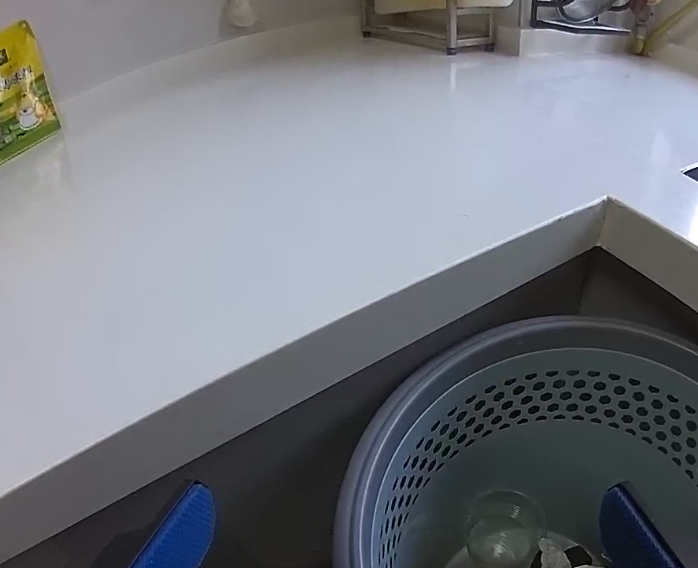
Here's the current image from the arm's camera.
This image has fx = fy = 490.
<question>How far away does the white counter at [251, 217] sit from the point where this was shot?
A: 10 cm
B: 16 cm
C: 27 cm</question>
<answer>C: 27 cm</answer>
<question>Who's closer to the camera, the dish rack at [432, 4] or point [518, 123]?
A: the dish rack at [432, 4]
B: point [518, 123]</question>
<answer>B: point [518, 123]</answer>
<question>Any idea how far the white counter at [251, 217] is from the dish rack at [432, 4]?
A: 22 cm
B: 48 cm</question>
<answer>B: 48 cm</answer>
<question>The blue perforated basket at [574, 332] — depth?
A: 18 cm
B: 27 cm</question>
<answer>B: 27 cm</answer>
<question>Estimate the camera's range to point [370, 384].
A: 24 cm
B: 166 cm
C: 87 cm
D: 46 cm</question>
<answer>A: 24 cm</answer>
